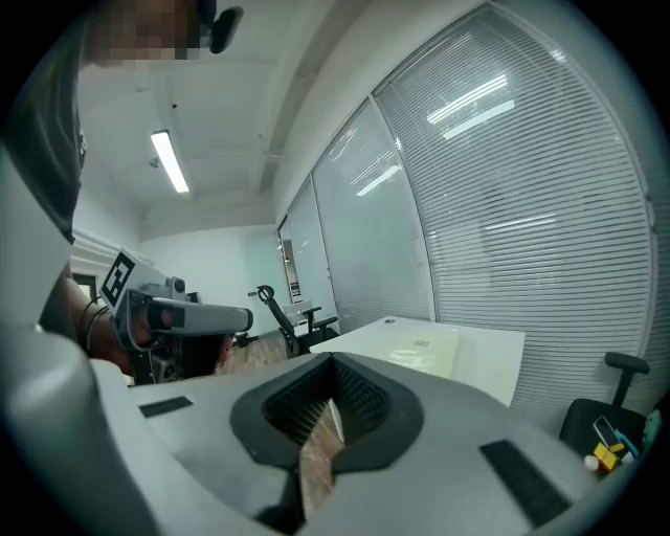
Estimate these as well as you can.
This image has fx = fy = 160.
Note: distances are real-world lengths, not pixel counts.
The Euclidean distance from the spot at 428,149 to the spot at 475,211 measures 0.40 m.
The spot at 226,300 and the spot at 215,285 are 0.38 m apart.
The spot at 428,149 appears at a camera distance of 0.63 m.
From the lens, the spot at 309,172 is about 1.67 m away.
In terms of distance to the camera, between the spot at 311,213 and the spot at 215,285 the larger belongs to the spot at 215,285.
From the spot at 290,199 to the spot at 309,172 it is 0.73 m.
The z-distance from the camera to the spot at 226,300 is 2.71 m.
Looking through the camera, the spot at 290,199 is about 2.27 m away.
